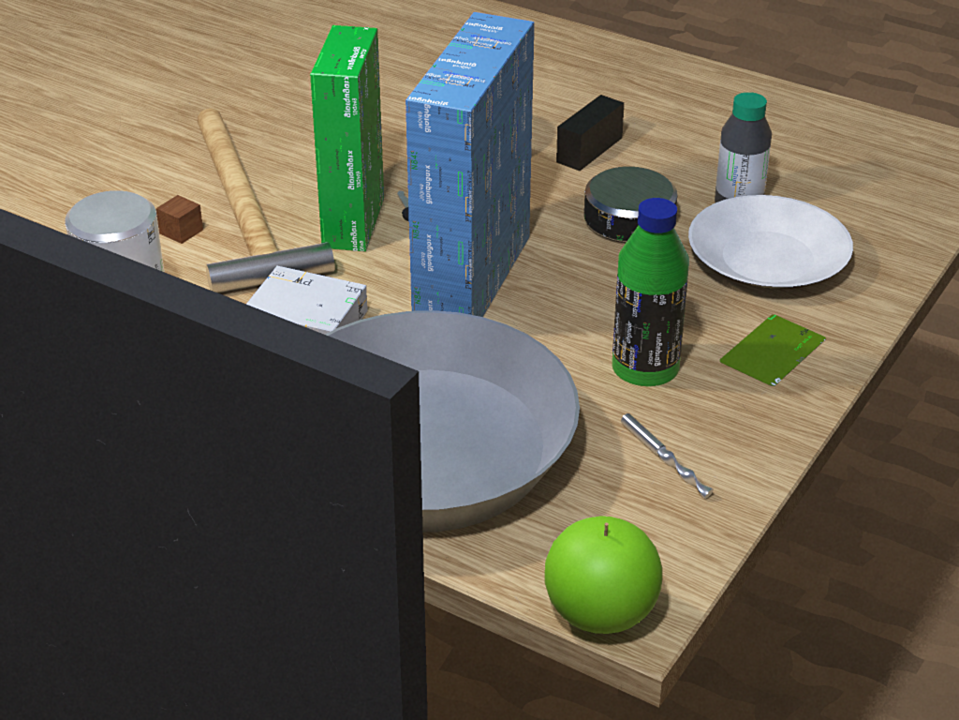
(1) Am I right that the bottle at [651, 298] is wider than 0.099 m? Reply YES or NO.
Solution: NO
(2) How far from the bottle at [651, 298] is the box at [470, 165]? A rough figure will do.
Solution: approximately 0.2 m
(3) What's the distance from my viewpoint to the bottle at [651, 298]? A rough figure will do.
Solution: approximately 1.4 m
(4) I need the actual distance from the drill bit at [664, 453] to the hammer at [250, 221], not the on-screen one. A rough figure will do.
Solution: approximately 0.5 m
